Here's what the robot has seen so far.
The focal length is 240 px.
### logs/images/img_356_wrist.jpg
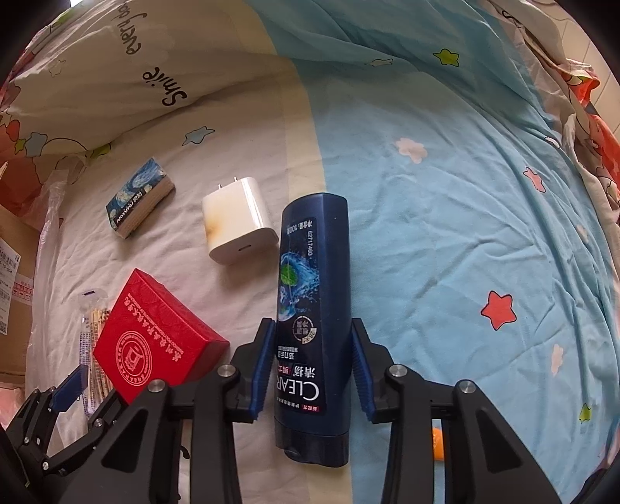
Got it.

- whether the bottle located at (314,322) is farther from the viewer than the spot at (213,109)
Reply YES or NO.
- NO
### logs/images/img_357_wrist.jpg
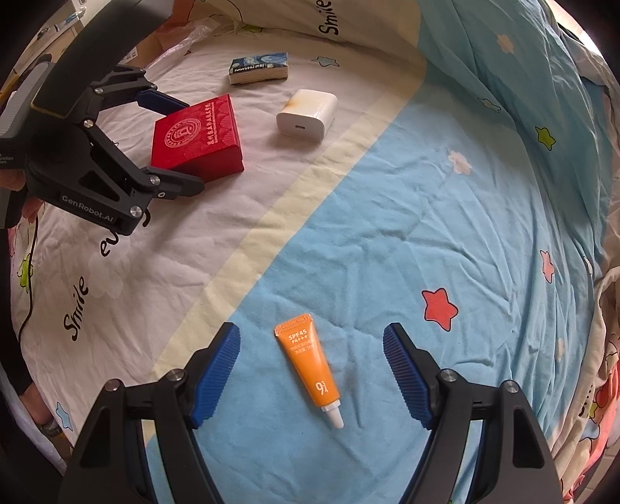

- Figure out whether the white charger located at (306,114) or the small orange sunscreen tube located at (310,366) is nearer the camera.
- the small orange sunscreen tube
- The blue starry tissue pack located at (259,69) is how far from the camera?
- 7.2 inches
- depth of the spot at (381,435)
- 5.0 inches
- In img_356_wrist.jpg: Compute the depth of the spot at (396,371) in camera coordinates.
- 2.9 inches
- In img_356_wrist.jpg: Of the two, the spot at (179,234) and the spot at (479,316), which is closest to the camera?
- the spot at (479,316)
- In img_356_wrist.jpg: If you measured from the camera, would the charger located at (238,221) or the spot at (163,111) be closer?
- the charger located at (238,221)
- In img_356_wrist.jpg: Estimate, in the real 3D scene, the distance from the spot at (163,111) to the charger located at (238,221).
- 8.8 inches
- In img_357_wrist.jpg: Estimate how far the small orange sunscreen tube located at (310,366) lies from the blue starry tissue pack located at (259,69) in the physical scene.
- 10.9 inches
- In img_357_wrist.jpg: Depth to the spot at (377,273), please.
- 6.2 inches
